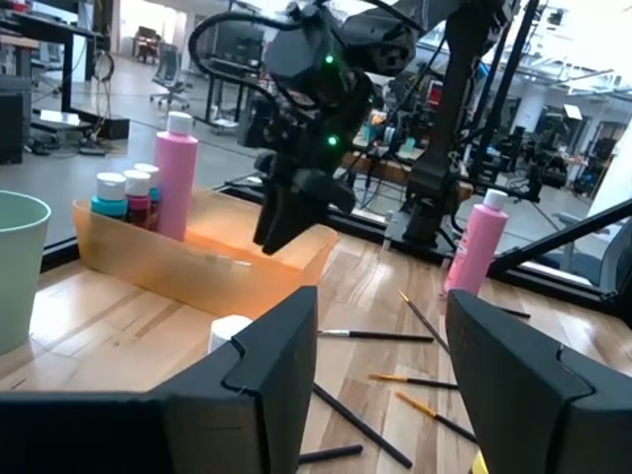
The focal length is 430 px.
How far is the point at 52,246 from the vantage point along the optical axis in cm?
48.6

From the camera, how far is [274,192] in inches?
16.15

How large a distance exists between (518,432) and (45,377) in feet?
1.174

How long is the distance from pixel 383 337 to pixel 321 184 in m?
0.193

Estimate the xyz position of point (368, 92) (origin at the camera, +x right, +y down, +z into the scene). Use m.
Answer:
(0.051, -0.139, 0.410)

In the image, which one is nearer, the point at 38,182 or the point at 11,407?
the point at 11,407

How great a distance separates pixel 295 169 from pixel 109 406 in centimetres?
37.0

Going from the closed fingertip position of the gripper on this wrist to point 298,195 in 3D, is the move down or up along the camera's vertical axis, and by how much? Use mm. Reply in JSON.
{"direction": "up", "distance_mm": 59}

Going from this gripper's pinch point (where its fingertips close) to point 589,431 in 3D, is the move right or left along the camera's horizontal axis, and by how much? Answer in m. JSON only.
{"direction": "right", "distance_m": 0.017}

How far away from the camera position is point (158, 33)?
436.6cm

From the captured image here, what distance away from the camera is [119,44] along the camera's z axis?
14.417ft

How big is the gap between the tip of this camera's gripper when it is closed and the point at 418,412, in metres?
0.305

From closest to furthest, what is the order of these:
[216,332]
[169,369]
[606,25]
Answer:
[216,332], [169,369], [606,25]

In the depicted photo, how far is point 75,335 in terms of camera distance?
37.7 cm

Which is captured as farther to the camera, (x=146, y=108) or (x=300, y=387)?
(x=146, y=108)

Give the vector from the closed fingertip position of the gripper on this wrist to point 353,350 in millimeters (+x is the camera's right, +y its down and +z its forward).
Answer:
(22, 98, 330)

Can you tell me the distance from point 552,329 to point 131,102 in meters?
4.477

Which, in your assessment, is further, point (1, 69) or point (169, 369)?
point (1, 69)

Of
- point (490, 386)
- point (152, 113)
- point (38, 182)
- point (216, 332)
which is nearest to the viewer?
point (490, 386)

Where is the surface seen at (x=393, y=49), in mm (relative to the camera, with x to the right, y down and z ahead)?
(76, -183, 413)

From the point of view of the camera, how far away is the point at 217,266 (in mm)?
419

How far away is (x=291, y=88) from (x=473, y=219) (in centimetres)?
32.6

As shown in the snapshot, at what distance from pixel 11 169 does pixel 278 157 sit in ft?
10.473

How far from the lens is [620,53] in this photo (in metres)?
3.528

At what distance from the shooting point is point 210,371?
6.6cm

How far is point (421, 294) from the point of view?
610 millimetres

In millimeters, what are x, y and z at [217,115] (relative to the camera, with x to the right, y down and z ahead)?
(-987, -1236, 4410)
